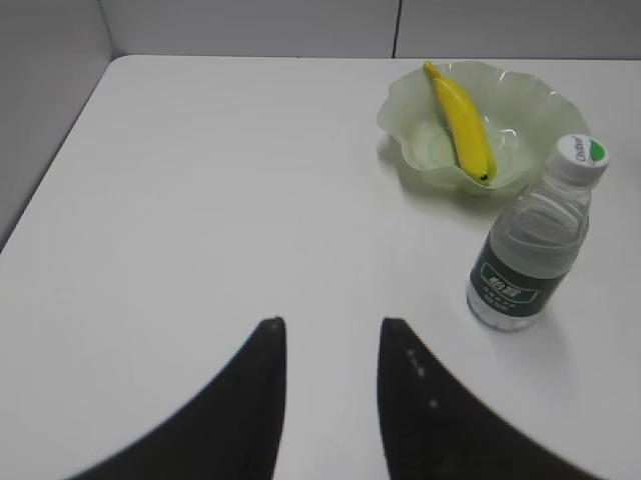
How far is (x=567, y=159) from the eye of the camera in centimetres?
29.0

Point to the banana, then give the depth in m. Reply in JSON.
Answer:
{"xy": [460, 120], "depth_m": 0.537}

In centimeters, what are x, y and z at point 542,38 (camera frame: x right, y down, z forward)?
(30.5, -25.3, 68.4)

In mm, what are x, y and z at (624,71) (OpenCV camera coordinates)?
(417, -207, 681)

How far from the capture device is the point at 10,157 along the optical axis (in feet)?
1.527

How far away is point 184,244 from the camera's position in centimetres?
45.6

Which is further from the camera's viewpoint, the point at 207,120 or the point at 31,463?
the point at 207,120

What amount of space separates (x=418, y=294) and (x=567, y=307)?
0.408ft

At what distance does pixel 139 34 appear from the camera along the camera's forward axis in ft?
2.192

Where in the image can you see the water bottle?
(531,250)

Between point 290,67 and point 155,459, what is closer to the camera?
point 155,459

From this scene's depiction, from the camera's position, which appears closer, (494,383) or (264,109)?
(494,383)

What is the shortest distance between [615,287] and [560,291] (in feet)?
0.164

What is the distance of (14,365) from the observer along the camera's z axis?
14.64 inches

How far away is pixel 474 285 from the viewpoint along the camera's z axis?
39.0 centimetres

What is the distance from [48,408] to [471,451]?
14.47 inches

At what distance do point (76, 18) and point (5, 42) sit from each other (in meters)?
0.148

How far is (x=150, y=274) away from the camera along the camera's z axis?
432 millimetres

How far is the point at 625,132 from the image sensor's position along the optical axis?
0.586 meters

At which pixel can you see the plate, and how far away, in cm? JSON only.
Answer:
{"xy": [426, 150], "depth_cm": 55.6}
